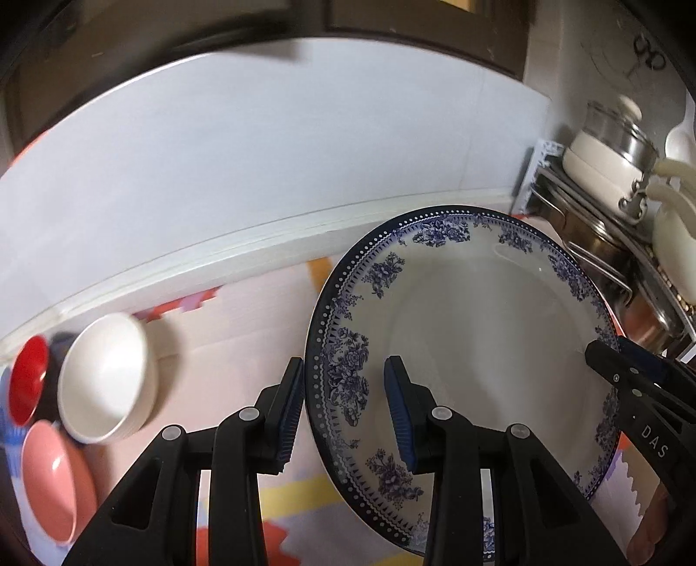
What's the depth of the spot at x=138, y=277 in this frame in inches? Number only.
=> 9.1
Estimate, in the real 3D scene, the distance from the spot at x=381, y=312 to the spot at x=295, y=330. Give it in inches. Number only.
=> 5.3
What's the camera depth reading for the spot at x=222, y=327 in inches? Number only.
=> 9.5
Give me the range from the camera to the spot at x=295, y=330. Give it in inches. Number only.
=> 9.8
